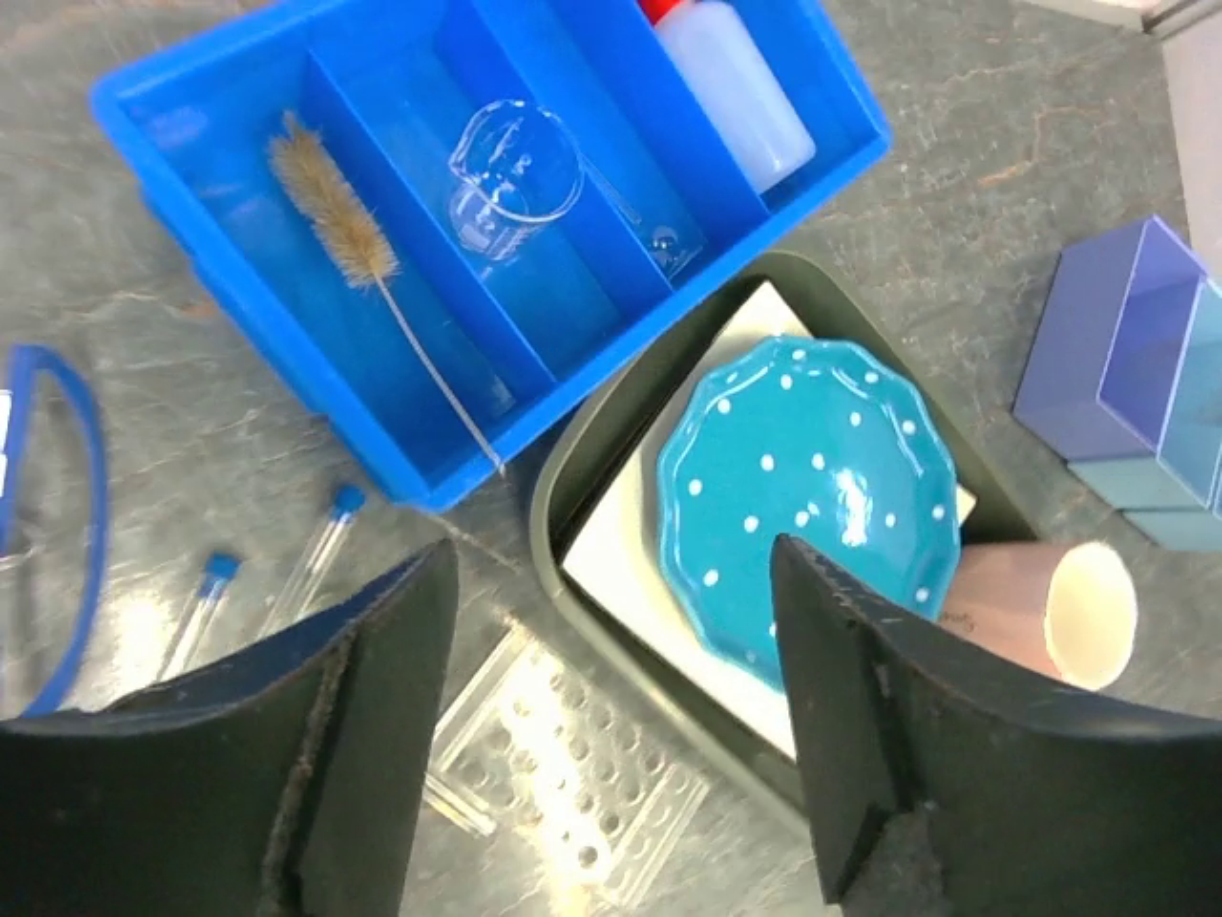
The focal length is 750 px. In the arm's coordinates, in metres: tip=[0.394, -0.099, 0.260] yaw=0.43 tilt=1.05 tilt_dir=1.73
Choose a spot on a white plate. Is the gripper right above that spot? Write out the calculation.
White plate: at (615, 564)
Spot straight below the gripper: (408, 551)
Offset right in the image ≈ 0.098 m
Offset up in the image ≈ -0.007 m
Image right, in the arm's axes = (cos(yaw), sin(yaw)) = (cos(0.43), sin(0.43)) = (0.909, 0.417)
Image up, in the arm's axes = (-sin(yaw), cos(yaw)) = (-0.417, 0.909)
Move = offset right × image right + offset up × image up = 0.098 × (0.909, 0.417) + (-0.007) × (-0.417, 0.909) = (0.092, 0.035) m
Goal = tip + move = (0.394, -0.099) + (0.092, 0.035) = (0.486, -0.064) m
Distance to move = √(0.092² + 0.035²) = 0.098 m
Lined up (within 0.02 m)? 0.098 ≥ 0.02, so no
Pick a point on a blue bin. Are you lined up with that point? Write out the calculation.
Blue bin: at (249, 287)
Spot straight below the gripper: (408, 551)
Offset right in the image ≈ -0.075 m
Offset up in the image ≈ 0.099 m
Image right, in the arm's axes = (cos(yaw), sin(yaw)) = (cos(0.43), sin(0.43)) = (0.909, 0.417)
Image up, in the arm's axes = (-sin(yaw), cos(yaw)) = (-0.417, 0.909)
Move = offset right × image right + offset up × image up = -0.075 × (0.909, 0.417) + 0.099 × (-0.417, 0.909) = (-0.109, 0.059) m
Goal = tip + move = (0.394, -0.099) + (-0.109, 0.059) = (0.285, -0.040) m
Distance to move = √((-0.109)² + 0.059²) = 0.124 m
Lined up (within 0.02 m)? 0.124 ≥ 0.02, so no
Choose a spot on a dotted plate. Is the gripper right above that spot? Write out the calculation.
Dotted plate: at (812, 501)
Spot straight below the gripper: (408, 551)
Offset right in the image ≈ 0.213 m
Offset up in the image ≈ 0.026 m
Image right, in the arm's axes = (cos(yaw), sin(yaw)) = (cos(0.43), sin(0.43)) = (0.909, 0.417)
Image up, in the arm's axes = (-sin(yaw), cos(yaw)) = (-0.417, 0.909)
Move = offset right × image right + offset up × image up = 0.213 × (0.909, 0.417) + 0.026 × (-0.417, 0.909) = (0.183, 0.112) m
Goal = tip + move = (0.394, -0.099) + (0.183, 0.112) = (0.577, 0.013) m
Distance to move = √(0.183² + 0.112²) = 0.215 m
Lined up (within 0.02 m)? 0.215 ≥ 0.02, so no
